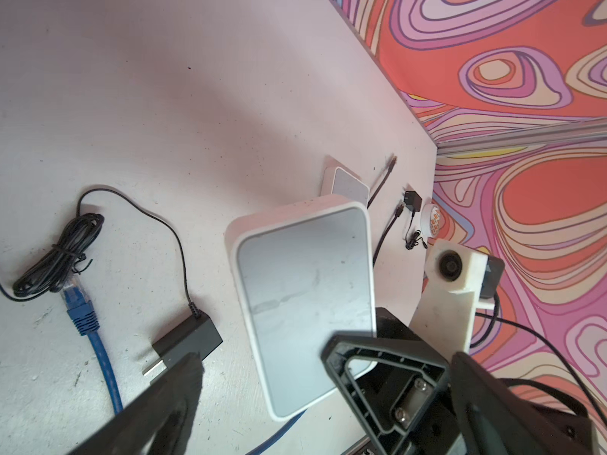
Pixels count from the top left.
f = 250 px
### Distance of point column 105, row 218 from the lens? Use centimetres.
It's roughly 23 centimetres from the lens.

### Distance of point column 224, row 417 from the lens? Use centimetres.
It's roughly 31 centimetres from the lens.

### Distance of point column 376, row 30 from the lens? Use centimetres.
It's roughly 47 centimetres from the lens.

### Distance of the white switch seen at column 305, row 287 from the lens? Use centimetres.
It's roughly 12 centimetres from the lens.

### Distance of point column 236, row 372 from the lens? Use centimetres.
It's roughly 32 centimetres from the lens.

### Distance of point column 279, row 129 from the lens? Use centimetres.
It's roughly 34 centimetres from the lens.

